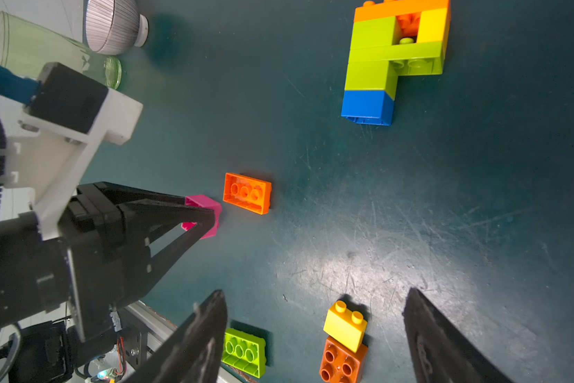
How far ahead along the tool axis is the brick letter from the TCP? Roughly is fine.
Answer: Something like 12 cm.
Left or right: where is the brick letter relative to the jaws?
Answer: The brick letter? right.
